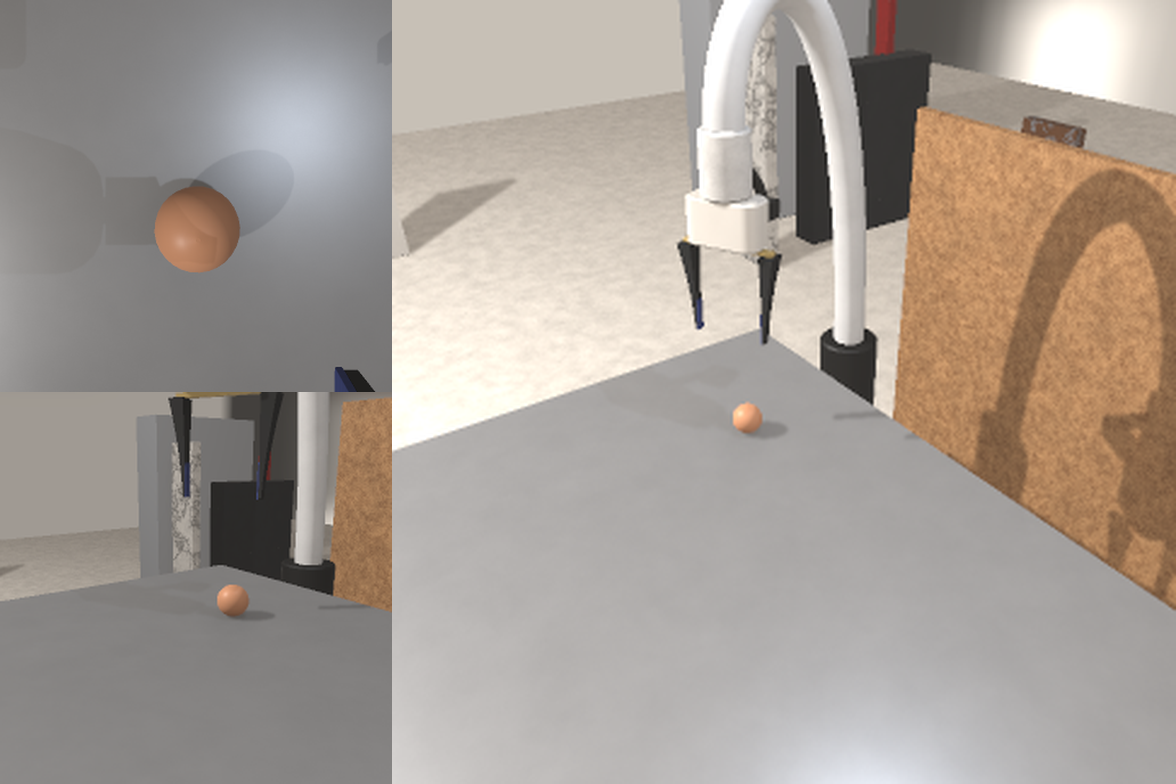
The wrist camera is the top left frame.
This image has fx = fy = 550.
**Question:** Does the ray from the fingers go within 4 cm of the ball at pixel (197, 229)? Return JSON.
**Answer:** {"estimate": true}

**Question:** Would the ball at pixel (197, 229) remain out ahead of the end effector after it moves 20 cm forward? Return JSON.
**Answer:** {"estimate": false}

